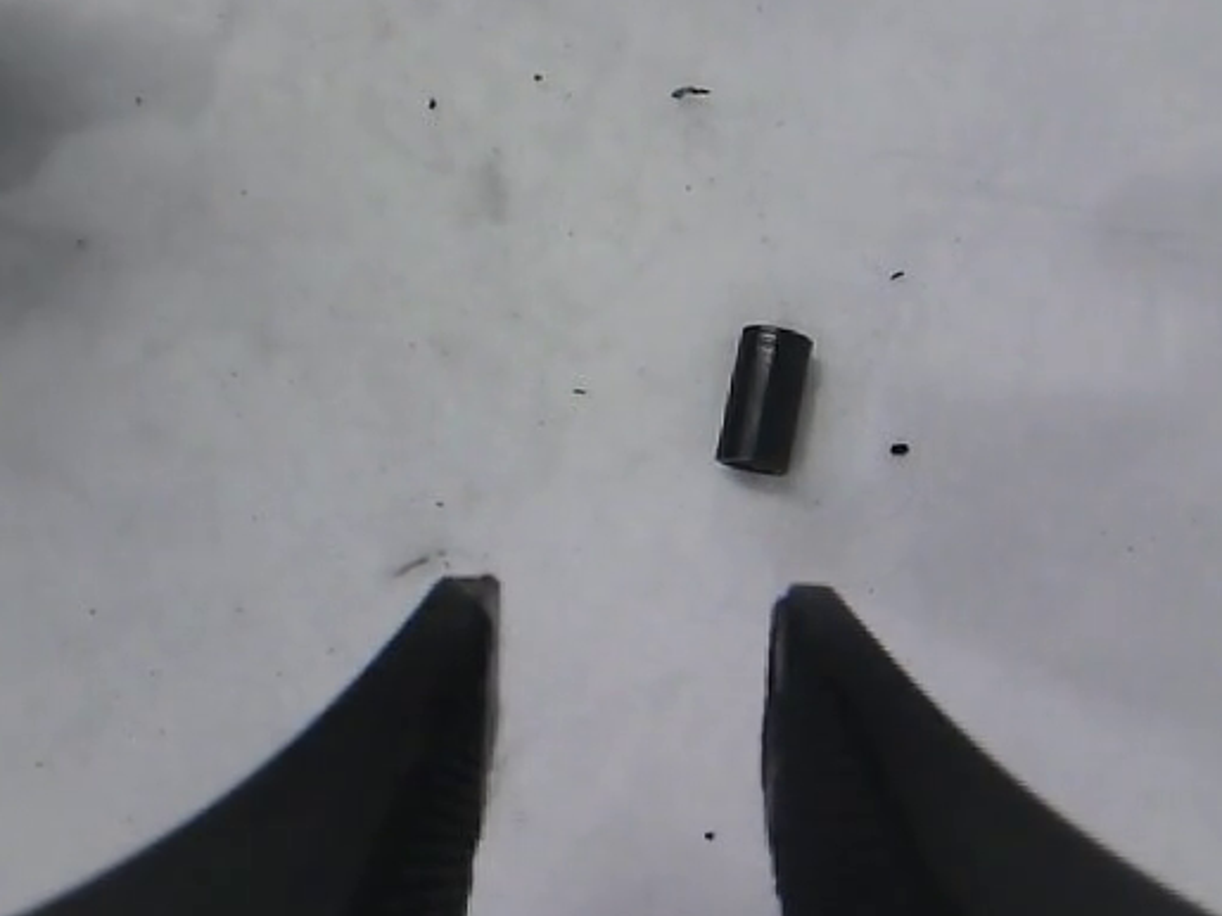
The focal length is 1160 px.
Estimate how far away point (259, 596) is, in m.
0.296
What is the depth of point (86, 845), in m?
0.286
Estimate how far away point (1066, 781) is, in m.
0.272
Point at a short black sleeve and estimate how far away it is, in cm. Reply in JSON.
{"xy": [767, 397], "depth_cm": 28.0}
